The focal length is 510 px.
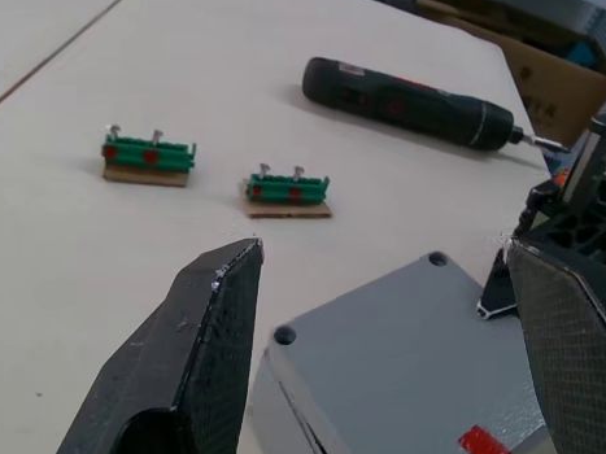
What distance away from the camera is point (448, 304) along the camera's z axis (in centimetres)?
18.6

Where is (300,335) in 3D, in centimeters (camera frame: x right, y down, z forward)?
(0.0, 3.5, 17.0)

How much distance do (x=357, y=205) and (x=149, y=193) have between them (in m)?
0.123

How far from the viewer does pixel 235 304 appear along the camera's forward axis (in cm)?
8.0

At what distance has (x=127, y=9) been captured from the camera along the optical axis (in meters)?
0.411

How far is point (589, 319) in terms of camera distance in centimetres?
6.6

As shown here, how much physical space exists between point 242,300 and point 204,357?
2.0cm

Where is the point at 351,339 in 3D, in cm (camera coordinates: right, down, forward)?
(1.6, 3.7, 17.1)

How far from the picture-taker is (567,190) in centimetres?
21.0

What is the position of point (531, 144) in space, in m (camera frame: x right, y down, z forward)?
(0.196, -0.071, 0.423)

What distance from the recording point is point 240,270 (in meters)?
0.084

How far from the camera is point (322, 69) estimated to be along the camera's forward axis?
1.235 feet

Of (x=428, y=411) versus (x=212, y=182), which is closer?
(x=428, y=411)

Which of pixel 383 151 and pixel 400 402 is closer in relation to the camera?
pixel 400 402

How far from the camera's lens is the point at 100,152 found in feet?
0.938

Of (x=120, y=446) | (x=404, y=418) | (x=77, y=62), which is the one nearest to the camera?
(x=120, y=446)

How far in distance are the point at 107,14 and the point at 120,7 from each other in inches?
0.79

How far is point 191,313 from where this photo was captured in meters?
0.070

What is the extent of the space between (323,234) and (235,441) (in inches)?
8.58

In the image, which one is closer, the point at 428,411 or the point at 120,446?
the point at 120,446

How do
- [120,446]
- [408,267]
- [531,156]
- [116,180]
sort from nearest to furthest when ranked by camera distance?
[120,446]
[408,267]
[116,180]
[531,156]
